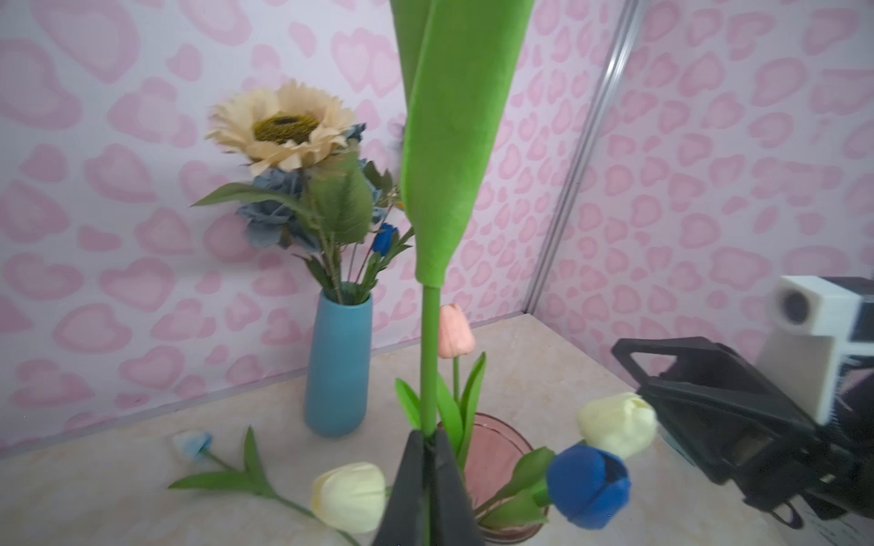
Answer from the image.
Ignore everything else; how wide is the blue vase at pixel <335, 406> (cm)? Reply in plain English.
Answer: Just about 8.3cm.
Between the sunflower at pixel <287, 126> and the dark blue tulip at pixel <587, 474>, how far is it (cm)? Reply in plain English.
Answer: Best guess: 27.4cm.
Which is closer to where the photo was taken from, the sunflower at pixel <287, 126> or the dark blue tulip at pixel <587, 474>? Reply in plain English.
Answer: I'd say the dark blue tulip.
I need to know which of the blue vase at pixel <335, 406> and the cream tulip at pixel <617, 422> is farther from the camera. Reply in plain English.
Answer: It would be the blue vase.
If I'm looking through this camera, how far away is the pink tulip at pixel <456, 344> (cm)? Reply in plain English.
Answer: The depth is 24.8cm.
